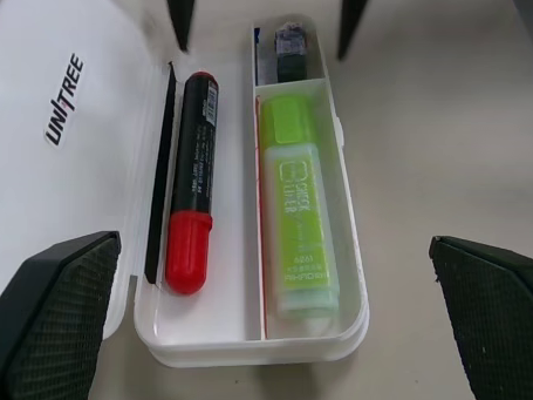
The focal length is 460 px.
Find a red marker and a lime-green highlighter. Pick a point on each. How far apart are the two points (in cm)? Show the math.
Red marker: pixel (190, 226), depth: about 18.2 cm
Lime-green highlighter: pixel (299, 251), depth: about 17.3 cm
Gap in the image plane: about 4.3 cm
Depth gap = 18.2 - 17.3 = 0.9 cm
Distance = sqrt(gap in the image plane^2 + depth gap^2) = sqrt(4.3^2 + 0.9^2) = 4.4 cm
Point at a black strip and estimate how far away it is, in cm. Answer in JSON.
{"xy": [164, 154], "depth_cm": 21.3}
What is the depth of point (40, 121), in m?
0.165
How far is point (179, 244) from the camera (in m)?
0.178
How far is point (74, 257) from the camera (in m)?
0.082
